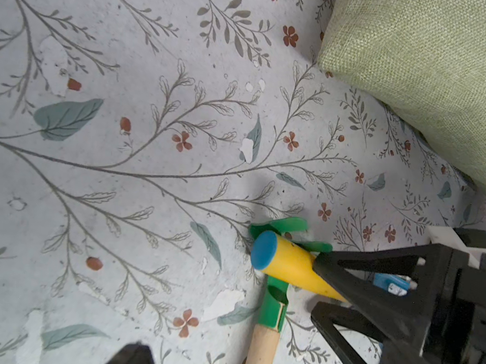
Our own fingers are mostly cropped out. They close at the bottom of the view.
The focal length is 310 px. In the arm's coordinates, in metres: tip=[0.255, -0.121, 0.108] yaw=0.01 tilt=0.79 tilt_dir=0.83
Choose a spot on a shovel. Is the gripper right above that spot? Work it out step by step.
Shovel: pixel (288, 268)
Spot straight below the gripper: (173, 291)
Gap right in the picture ≈ 0.067 m
Gap up in the picture ≈ 0.008 m
Picture right, in the arm's axes = (cos(yaw), sin(yaw)) = (cos(0.01), sin(0.01)) = (1.000, 0.010)
Picture up, in the arm's axes = (-sin(yaw), cos(yaw)) = (-0.010, 1.000)
Move = gap right * picture right + gap up * picture up = 0.067 * (1.000, 0.010) + 0.008 * (-0.010, 1.000) = (0.067, 0.009) m
New position = tip + move = (0.255, -0.121) + (0.067, 0.009) = (0.322, -0.112) m
Length of the move = sqrt(0.067^2 + 0.009^2) = 0.068 m
Lined up (within 0.02 m)? 0.068 >= 0.02, so no
